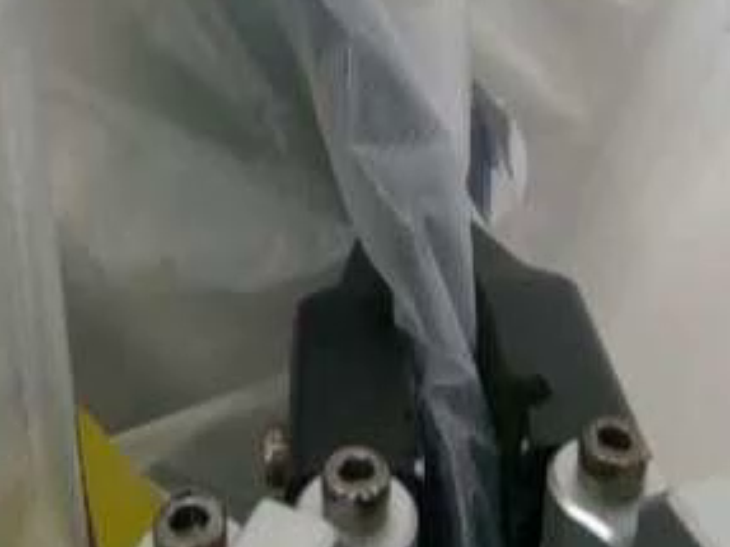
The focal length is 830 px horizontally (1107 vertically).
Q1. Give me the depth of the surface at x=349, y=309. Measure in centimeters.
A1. 11.4 cm.

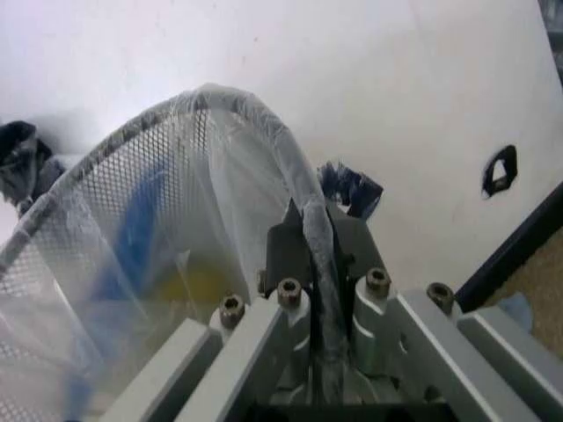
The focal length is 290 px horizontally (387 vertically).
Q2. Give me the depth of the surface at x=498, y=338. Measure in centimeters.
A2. 6.7 cm.

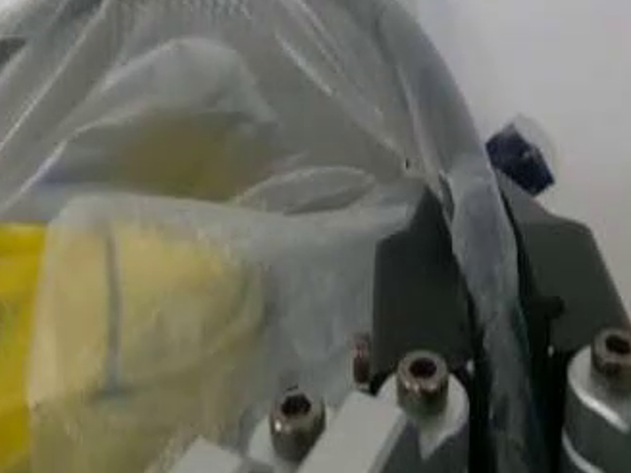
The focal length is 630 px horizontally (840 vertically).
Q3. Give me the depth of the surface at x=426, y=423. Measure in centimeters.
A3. 8.5 cm.

